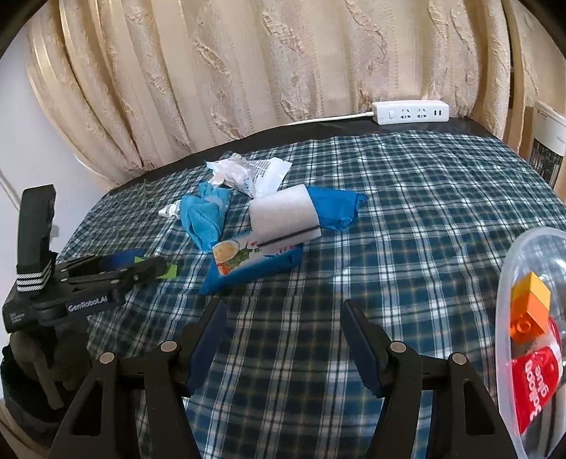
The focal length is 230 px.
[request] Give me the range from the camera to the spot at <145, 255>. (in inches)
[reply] That's 10.9 inches.
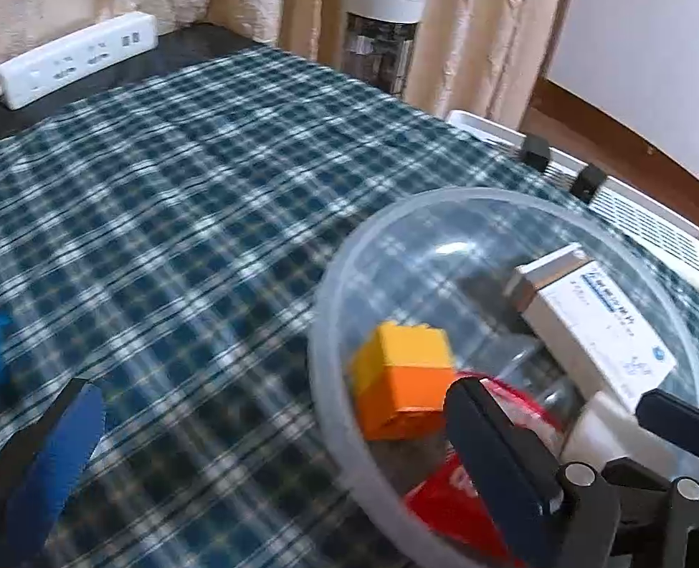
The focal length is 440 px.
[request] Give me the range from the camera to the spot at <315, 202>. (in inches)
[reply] That's 10.6 inches.
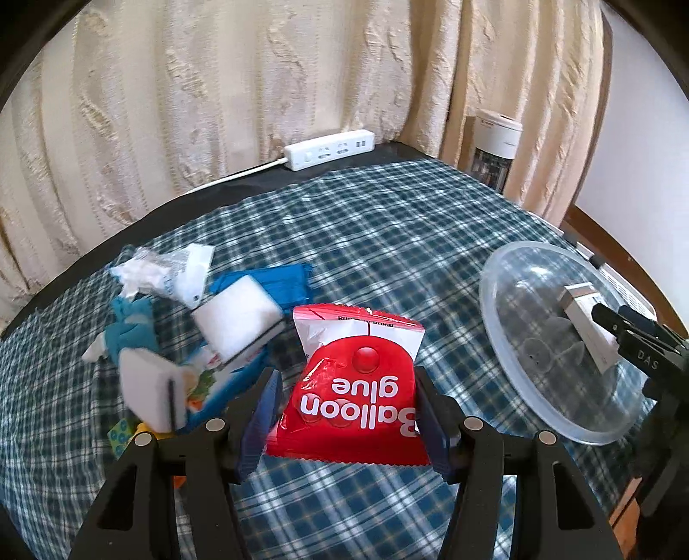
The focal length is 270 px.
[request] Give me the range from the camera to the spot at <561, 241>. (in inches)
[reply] That's 11.5 inches.
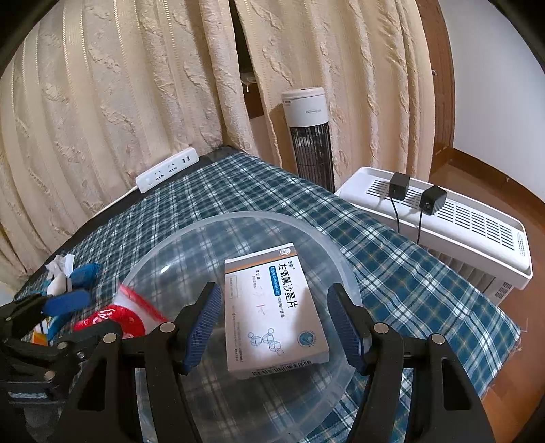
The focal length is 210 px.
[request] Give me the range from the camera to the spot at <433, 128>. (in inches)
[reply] That's 30.0 inches.
